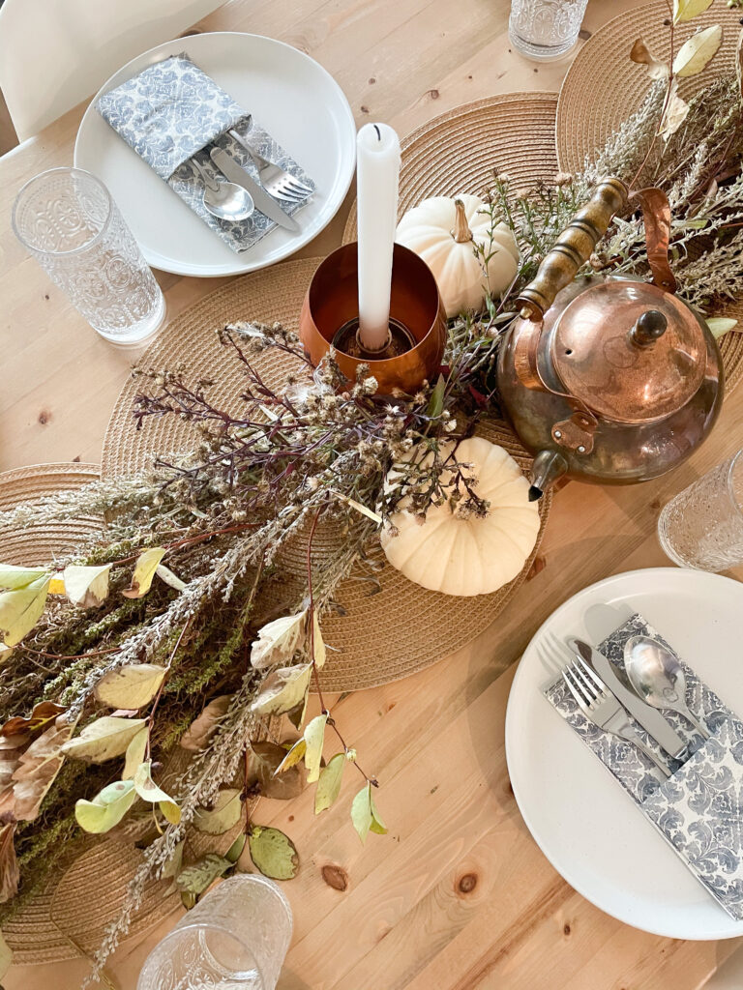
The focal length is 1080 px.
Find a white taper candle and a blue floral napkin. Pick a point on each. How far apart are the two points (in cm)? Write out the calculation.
White taper candle: at (376, 229), depth ~ 68.4 cm
Blue floral napkin: at (190, 131), depth ~ 99.8 cm
Offset across the image ~ 23.8 cm
Depth offset = 99.8 - 68.4 = 31.4 cm
Straight-line distance = sqrt(offset across the image**2 + depth offset**2) = sqrt(23.8**2 + 31.4**2) = 39.4 cm
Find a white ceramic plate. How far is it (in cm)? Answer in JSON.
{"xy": [275, 107], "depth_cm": 104.9}
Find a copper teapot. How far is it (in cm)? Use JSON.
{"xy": [609, 360], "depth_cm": 77.5}
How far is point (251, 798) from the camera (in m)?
0.88
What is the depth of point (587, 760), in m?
0.89
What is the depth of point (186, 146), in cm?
99.6
